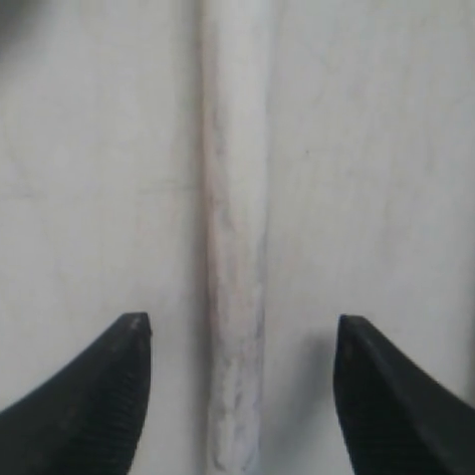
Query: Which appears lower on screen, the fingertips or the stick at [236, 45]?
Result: the fingertips
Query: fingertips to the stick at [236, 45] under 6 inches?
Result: yes
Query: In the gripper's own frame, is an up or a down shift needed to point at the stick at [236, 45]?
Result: up
